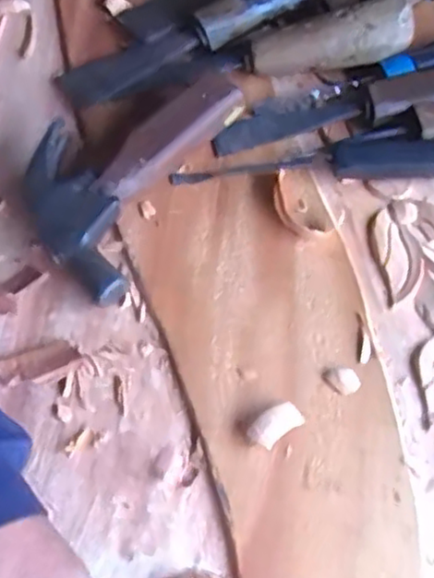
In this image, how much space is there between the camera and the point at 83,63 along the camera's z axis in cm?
46.3

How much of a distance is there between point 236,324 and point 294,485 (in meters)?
0.092

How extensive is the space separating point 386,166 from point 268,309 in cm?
11.8

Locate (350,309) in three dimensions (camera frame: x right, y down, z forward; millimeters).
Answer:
(76, 11, 390)

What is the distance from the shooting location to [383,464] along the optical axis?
35.2 centimetres

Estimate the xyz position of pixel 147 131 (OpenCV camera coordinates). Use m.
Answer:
(-0.040, -0.093, 0.412)

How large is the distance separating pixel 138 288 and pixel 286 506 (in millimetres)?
144

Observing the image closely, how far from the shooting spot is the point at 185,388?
37.5cm

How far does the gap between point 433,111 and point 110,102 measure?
203 millimetres

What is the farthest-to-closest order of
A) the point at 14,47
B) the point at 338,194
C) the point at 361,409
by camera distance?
the point at 14,47, the point at 338,194, the point at 361,409

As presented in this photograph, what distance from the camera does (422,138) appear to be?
0.420 meters

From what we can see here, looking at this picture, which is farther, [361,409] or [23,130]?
[23,130]

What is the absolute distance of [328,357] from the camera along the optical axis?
37.9 centimetres

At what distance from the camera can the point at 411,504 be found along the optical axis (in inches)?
13.52

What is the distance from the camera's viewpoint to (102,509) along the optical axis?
0.353 meters

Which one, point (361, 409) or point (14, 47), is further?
point (14, 47)

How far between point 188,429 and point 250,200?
0.462 feet

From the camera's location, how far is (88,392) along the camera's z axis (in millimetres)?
376

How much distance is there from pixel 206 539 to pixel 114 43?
1.042 feet

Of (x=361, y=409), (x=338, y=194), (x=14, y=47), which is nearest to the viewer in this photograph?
(x=361, y=409)

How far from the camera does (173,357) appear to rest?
0.383m

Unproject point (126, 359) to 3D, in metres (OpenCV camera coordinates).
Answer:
(-0.048, 0.038, 0.382)

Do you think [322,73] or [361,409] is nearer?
[361,409]
